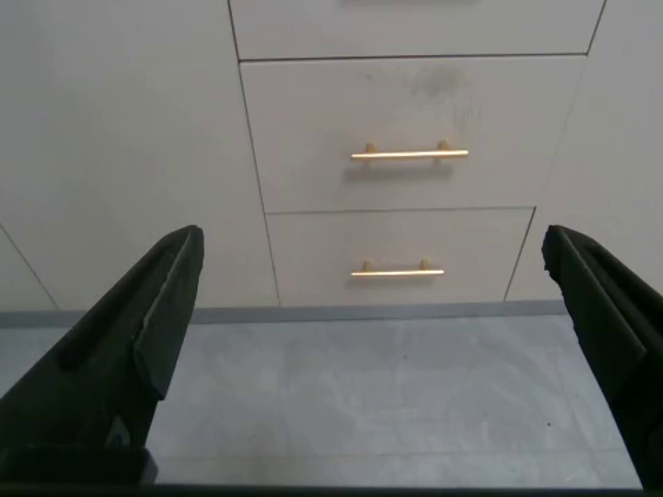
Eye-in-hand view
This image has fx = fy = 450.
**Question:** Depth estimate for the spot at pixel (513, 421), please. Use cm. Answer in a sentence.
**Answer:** In this image, the depth of the spot at pixel (513, 421) is roughly 69.8 centimeters.

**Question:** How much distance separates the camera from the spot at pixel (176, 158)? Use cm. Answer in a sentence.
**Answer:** The depth of the spot at pixel (176, 158) is 58.3 centimeters.

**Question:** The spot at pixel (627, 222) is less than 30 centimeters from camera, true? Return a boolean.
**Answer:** False

